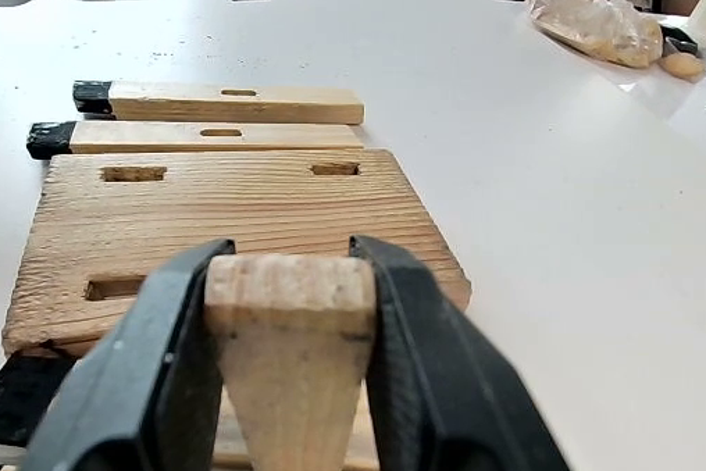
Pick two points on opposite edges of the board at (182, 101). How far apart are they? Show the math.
Real size: about 23.3 cm
Edges: (75, 99), (363, 106)
Size in the image = sqrt((363 - 75)^2 + (106 - 99)^2) = 288 px
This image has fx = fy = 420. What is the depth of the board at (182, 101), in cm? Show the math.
Depth = focal length * real size / size in the image = 420 * 23.3 / 288 = 34.0 cm
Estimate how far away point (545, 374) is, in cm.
22.8
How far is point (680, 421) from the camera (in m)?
0.219
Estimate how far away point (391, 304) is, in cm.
7.1
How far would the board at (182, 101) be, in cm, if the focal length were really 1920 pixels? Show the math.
Depth = focal length * real size / size in the image = 1920 * 23.3 / 288 = 155.3 cm
